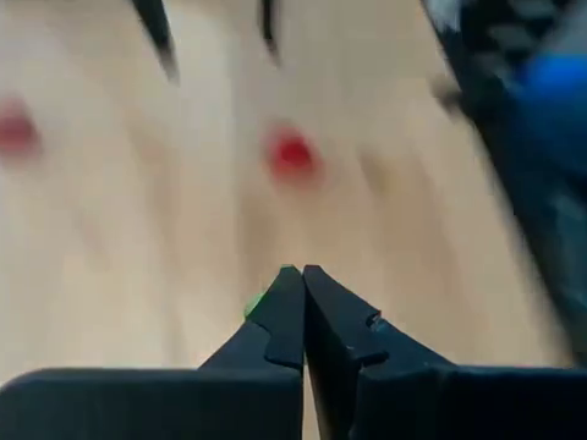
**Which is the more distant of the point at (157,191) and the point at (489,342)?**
the point at (157,191)

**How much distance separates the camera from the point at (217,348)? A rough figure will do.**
23 centimeters

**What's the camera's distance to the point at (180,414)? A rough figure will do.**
3 centimeters

